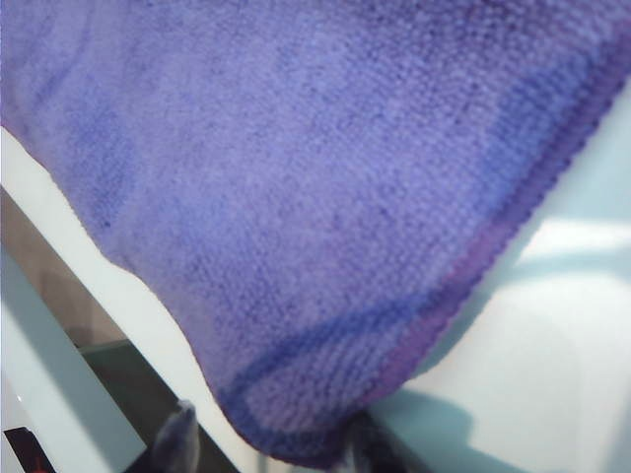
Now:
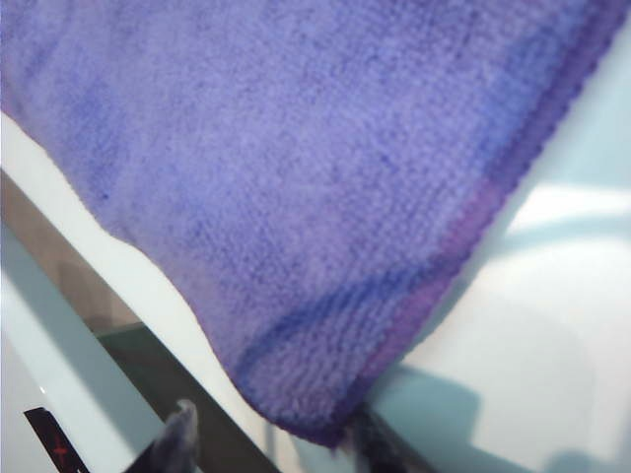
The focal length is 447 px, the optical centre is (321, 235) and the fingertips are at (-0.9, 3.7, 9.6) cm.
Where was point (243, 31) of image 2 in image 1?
[255, 79]
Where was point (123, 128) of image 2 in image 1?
[130, 159]
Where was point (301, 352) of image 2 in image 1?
[290, 394]
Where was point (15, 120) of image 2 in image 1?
[19, 141]
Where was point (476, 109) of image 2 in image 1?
[471, 173]
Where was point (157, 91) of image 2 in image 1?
[167, 126]
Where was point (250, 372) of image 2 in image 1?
[243, 409]
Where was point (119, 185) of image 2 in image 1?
[122, 214]
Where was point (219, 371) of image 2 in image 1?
[212, 405]
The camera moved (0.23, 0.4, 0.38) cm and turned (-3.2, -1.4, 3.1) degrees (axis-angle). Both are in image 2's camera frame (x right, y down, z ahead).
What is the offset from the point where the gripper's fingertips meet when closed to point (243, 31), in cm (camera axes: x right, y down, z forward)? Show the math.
Match in image 1: (255, 79)
Lens distortion: small
Without the rotation = (255, 79) rotated by (3.2, 1.4, -3.1) degrees = (256, 55)
Shift in y = 55 - 31 = 24 px
Pixels from centre = 55 - 235 = -180 px
Depth = (focal length · move down - pixels from centre · move ahead) / shift = (447 · 0.4 - (-180) · 0.38) / 24 = (178.8 - (-68.4)) / 24 = 247.2 / 24 = 10.3 cm
Right of the camera = (x - centre x) · depth / focal length = (243 - 321) · 10.3 / 447 = -1.8 cm
Down from the camera = (y - centre y) · depth / focal length = (31 - 235) · 10.3 / 447 = -4.7 cm
Offset = (right, down, depth) - fingertips = (-1.8, -4.7, 10.3) - (-0.9, 3.7, 9.6) = (-0.9, -8.4, 0.7) cm
Between the fingers? no
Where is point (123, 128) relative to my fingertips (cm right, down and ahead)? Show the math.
Match in image 1: (130, 159)
Lens distortion: small
Without the rotation = (130, 159) rotated by (3.2, 1.4, -3.1) degrees = (136, 144)
Shift in y = 144 - 128 = 16 px
Pixels from centre = 144 - 235 = -91 px
Depth = (focal length · move down - pixels from centre · move ahead) / shift = (447 · 0.4 - (-91) · 0.38) / 16 = (178.8 - (-34.58)) / 16 = 213.38 / 16 = 13.3 cm
Right of the camera = (x - centre x) · depth / focal length = (123 - 321) · 13.3 / 447 = -5.9 cm
Down from the camera = (y - centre y) · depth / focal length = (128 - 235) · 13.3 / 447 = -3.2 cm
Offset = (right, down, depth) - fingertips = (-5.9, -3.2, 13.3) - (-0.9, 3.7, 9.6) = (-5.0, -6.9, 3.7) cm
Between the fingers? no
